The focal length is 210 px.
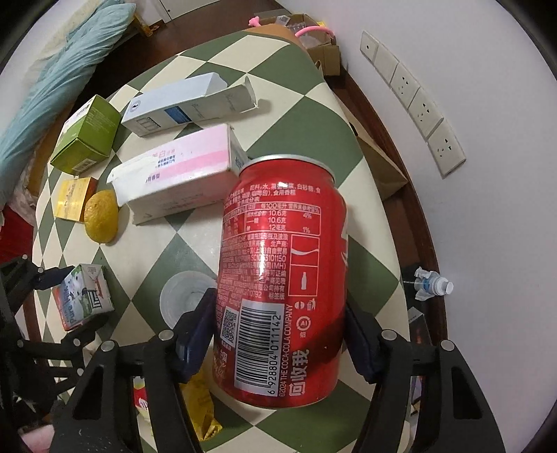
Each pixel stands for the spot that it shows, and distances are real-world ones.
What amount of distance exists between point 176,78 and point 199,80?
106mm

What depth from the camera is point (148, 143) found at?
179 mm

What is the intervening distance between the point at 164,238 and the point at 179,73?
0.217 meters

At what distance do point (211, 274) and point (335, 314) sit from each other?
9.5 centimetres

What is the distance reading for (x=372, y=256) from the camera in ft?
0.439

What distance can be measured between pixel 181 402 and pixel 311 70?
256mm

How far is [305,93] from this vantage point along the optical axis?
162 mm

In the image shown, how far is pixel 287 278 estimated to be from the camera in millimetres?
79

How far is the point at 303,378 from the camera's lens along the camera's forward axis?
0.239 feet

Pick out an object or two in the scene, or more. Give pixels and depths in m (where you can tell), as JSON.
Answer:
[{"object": "red soda can", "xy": [281, 275], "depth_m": 0.080}, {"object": "flat yellow box", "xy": [75, 199]}, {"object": "green box", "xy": [87, 136]}, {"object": "round table", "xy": [365, 223], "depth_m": 0.138}, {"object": "clear round plastic lid", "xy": [186, 296]}, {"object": "yellow lemon peel", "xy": [101, 216], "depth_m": 0.144}]

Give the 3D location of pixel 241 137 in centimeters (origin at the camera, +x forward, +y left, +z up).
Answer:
(16.2, 2.9, 8.1)

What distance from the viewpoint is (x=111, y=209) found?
0.151 m

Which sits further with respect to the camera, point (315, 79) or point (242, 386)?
point (315, 79)

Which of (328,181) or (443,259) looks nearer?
(328,181)

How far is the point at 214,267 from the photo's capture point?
147mm

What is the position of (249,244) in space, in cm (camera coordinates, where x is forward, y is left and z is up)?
(8.5, 1.1, -0.3)

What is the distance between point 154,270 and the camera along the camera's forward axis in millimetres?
154

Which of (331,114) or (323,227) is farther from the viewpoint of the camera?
(331,114)
